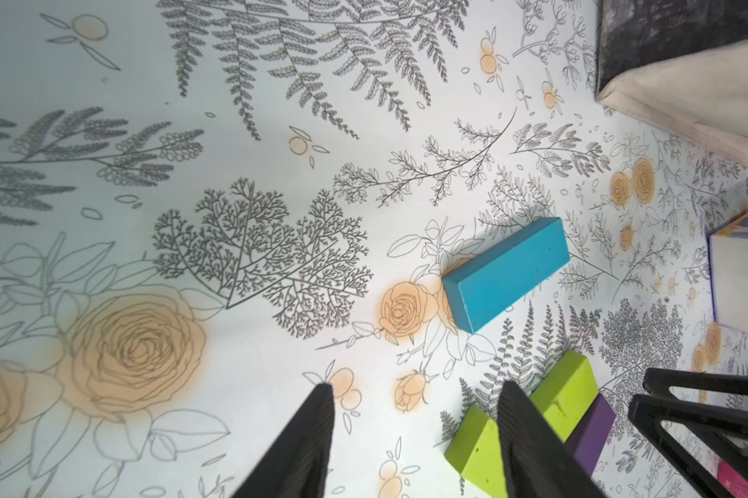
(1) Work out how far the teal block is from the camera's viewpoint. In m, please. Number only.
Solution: 0.184
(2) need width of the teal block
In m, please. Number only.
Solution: 0.032
